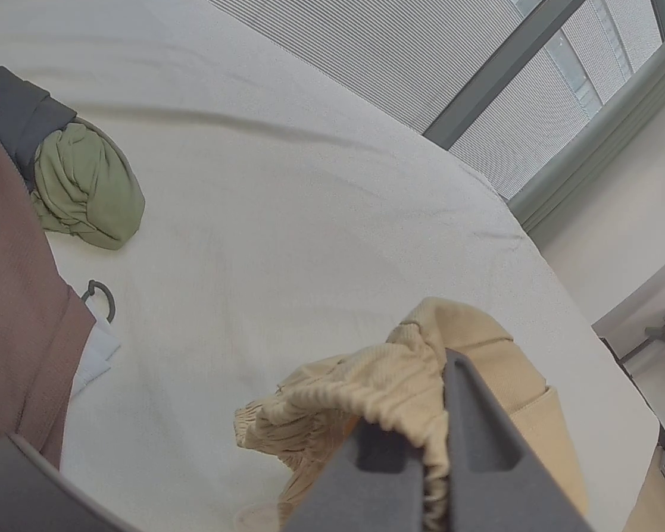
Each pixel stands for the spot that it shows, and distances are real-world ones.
- dist the point at (576,256) to the point at (567,240): 14 cm
- distance from the point at (327,308) to the point at (459,283): 32 cm
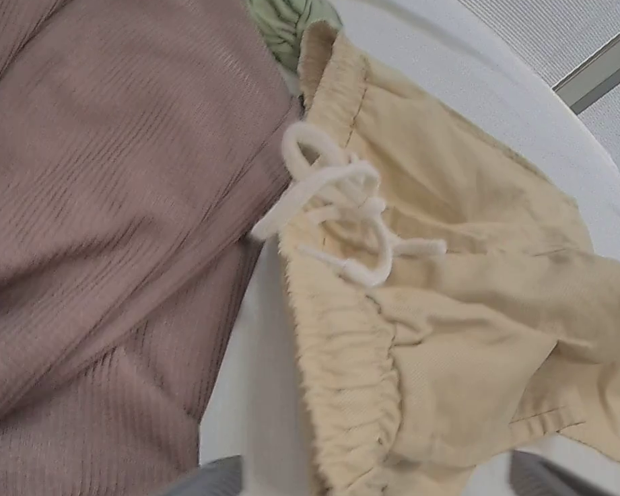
- dist the point at (514,94) to the point at (115,219): 71 cm
- distance from the point at (196,386) to the point at (457,40): 66 cm
